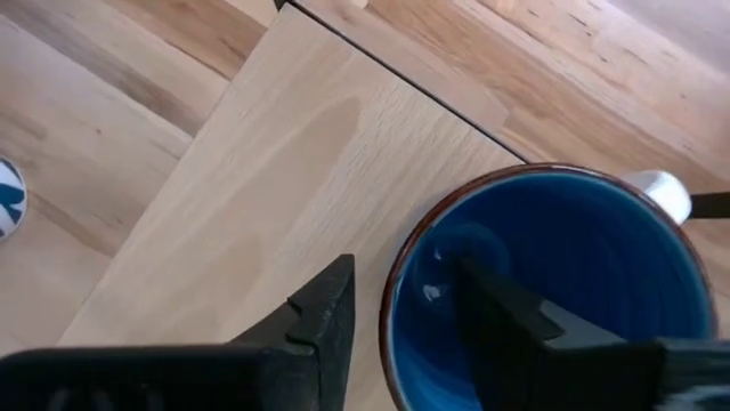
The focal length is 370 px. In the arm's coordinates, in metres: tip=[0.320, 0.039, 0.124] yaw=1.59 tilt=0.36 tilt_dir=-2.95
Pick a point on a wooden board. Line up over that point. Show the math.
Wooden board: at (325, 158)
Going straight down, the gripper lands at: (403, 240)
Error right in the image ≈ -0.042 m
Error up in the image ≈ 0.044 m
Image right, in the arm's axes = (cos(yaw), sin(yaw)) = (cos(1.59), sin(1.59)) = (-0.019, 1.000)
Image up, in the arm's axes = (-sin(yaw), cos(yaw)) = (-1.000, -0.019)
Move = error right * image right + error up * image up = -0.042 * (-0.019, 1.000) + 0.044 * (-1.000, -0.019) = (-0.043, -0.043) m
New position = tip + move = (0.320, 0.039) + (-0.043, -0.043) = (0.277, -0.004) m
Distance to move = sqrt((-0.043)^2 + (-0.043)^2) = 0.061 m
Lined up before moving (within 0.02 m)? 0.061 >= 0.02, so no
